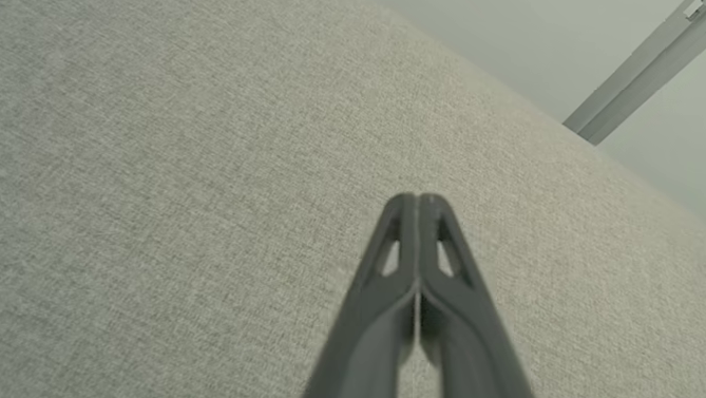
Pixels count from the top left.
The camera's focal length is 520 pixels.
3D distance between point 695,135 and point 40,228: 32.8 inches
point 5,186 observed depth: 7.0 inches
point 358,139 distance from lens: 10.8 inches
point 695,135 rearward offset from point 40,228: 21.6 inches
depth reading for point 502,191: 12.2 inches
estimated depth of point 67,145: 7.7 inches
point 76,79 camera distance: 8.5 inches
